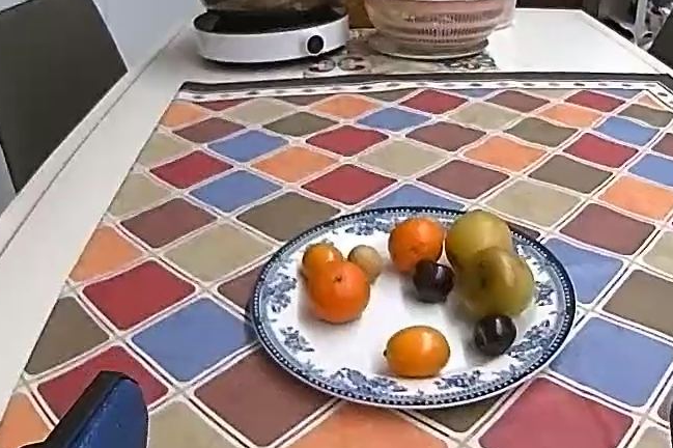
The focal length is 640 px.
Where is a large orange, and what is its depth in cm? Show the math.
Location: (338, 289)
Edges: (330, 263), (350, 322)
Size in pixels = √((350 - 330)² + (322 - 263)²) = 62 px
Physical size ≈ 4.0 cm
Distance from the camera = focal length × physical size / size in pixels = 640 × 4.0 / 62 = 41.3 cm
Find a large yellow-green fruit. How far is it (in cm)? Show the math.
Location: (476, 233)
Edges: (445, 250), (507, 225)
Size in pixels = √((507 - 445)² + (250 - 225)²) = 67 px
Physical size ≈ 4.7 cm
Distance from the camera = focal length × physical size / size in pixels = 640 × 4.7 / 67 = 44.9 cm
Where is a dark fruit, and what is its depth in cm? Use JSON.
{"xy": [429, 280], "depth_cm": 42.9}
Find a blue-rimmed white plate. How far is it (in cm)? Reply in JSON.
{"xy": [338, 360], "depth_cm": 37.7}
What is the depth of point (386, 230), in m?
0.506
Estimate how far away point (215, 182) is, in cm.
59.9
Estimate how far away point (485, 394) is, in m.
0.343
